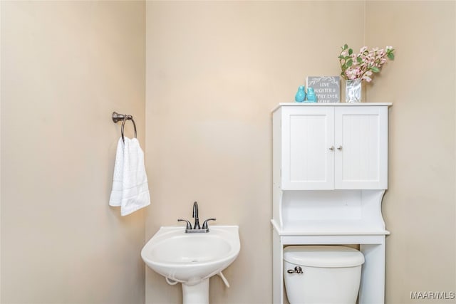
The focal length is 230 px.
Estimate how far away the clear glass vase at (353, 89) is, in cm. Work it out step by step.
Opposite edges: (353, 79), (353, 103)
True span ≈ 15.6 cm
Span in the image = 103 - 79 = 24 px
Depth = focal length × true span / span in the image = 230 × 15.6 / 24 = 149.5 cm
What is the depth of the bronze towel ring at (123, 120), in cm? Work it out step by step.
Opposite edges: (112, 113), (123, 141)
True span ≈ 16.4 cm
Span in the image = √((123 - 112)² + (141 - 113)²) = 30 px
Depth = focal length × true span / span in the image = 230 × 16.4 / 30 = 125.7 cm
